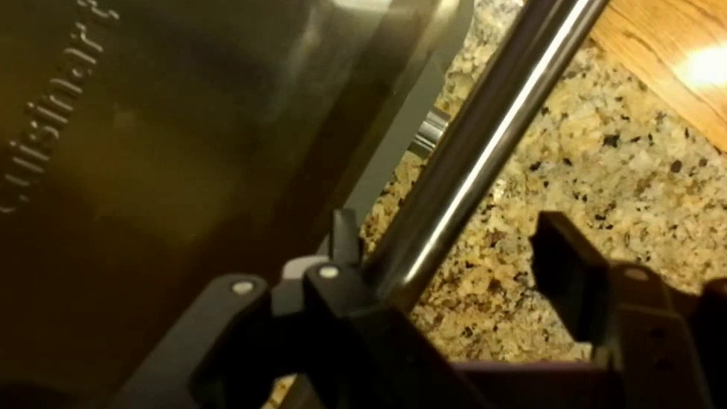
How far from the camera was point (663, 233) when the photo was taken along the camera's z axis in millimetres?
416

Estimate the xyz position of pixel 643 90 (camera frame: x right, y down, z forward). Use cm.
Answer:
(19.2, -7.8, 38.2)

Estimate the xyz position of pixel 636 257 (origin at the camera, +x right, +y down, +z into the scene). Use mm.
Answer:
(204, 40, 417)

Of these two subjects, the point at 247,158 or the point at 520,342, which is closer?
the point at 247,158

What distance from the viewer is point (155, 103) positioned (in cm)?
18.3

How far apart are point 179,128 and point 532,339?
12.93 inches

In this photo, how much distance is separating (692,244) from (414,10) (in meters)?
0.338

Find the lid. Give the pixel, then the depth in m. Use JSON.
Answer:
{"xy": [166, 116], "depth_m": 0.185}

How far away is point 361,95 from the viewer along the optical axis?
20.3 cm

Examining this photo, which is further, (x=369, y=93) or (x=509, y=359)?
(x=509, y=359)

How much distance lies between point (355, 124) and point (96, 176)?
3.65 inches

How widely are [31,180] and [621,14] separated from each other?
1.453 meters

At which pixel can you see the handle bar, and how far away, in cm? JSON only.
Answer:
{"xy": [502, 101], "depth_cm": 14.2}

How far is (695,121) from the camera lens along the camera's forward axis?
1464 millimetres

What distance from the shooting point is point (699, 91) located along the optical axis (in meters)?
1.441

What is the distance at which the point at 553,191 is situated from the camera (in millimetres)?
390

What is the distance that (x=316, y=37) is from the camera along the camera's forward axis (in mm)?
191

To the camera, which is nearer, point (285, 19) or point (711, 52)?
point (285, 19)

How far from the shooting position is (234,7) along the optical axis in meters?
0.182
